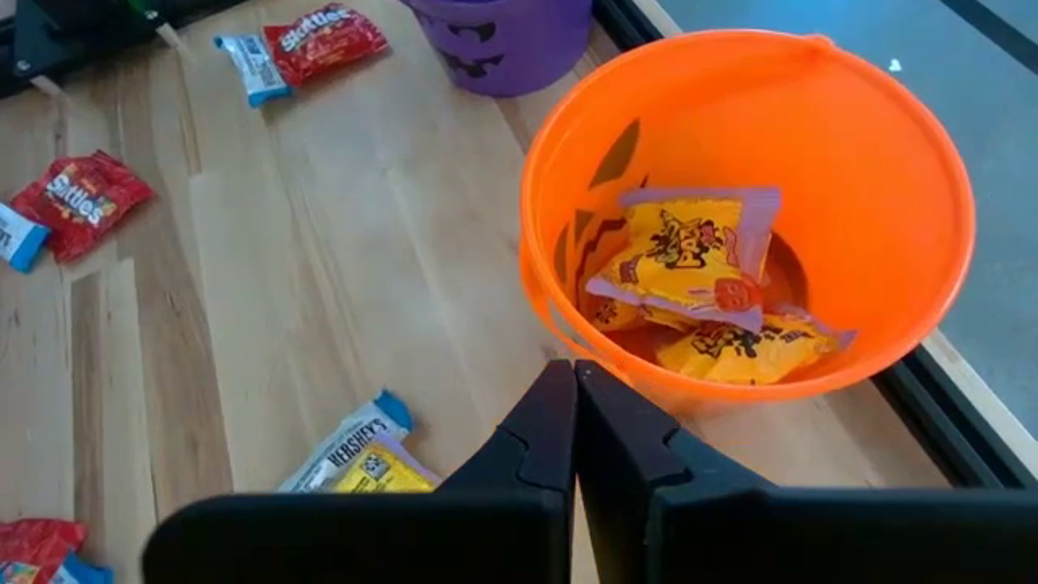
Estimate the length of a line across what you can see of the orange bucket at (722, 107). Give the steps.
True size ≈ 14.3 cm
Edge pixels: (523, 234), (971, 195)
Apparent size = √((971 - 523)² + (234 - 195)²) = 450 px
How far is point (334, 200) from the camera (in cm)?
34.8
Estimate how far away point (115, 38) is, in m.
0.42
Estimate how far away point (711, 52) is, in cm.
21.1
